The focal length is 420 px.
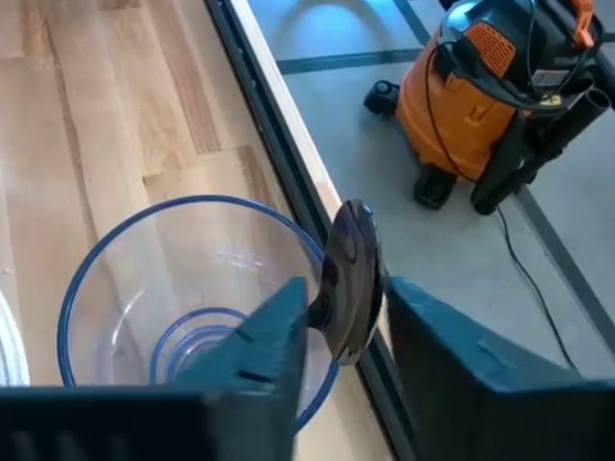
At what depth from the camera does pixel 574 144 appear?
5.618 ft

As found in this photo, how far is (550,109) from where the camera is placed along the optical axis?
1.10 m

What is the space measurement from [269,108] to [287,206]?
0.289ft

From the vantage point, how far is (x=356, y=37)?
1.75m

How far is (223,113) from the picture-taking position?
13.58 inches

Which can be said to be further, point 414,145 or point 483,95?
point 414,145

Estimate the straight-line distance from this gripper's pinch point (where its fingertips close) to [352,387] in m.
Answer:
0.18

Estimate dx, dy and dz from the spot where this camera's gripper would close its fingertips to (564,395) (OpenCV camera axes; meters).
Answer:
(0.016, -0.001, -0.064)

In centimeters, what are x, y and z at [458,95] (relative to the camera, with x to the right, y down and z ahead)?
(40.7, -36.5, 113.6)

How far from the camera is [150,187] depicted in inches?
11.89

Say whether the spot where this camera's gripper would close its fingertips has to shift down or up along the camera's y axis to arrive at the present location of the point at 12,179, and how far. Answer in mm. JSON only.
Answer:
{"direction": "up", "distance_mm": 53}

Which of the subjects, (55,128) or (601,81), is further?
(601,81)

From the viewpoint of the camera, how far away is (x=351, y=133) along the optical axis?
150.2cm

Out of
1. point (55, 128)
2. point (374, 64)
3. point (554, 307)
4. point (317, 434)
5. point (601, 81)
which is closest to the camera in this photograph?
point (317, 434)

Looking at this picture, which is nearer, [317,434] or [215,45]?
[317,434]

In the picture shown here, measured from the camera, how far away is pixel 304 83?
61.70 inches

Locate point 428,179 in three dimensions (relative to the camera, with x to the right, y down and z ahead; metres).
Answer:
(0.388, -0.162, 1.352)

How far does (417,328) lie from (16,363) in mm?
245

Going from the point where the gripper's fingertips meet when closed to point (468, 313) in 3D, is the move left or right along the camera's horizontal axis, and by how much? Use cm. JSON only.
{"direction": "right", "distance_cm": 46.8}

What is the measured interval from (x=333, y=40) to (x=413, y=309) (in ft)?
5.95

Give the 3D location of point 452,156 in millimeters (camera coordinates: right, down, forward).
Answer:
(436, -221, 1261)

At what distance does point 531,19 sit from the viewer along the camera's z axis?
1016 mm

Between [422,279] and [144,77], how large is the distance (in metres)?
1.08

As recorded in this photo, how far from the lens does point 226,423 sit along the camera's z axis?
0.04 metres

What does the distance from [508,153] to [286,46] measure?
946mm

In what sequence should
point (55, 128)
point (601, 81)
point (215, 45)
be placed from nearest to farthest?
point (55, 128) < point (215, 45) < point (601, 81)

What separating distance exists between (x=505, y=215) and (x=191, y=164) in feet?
4.55
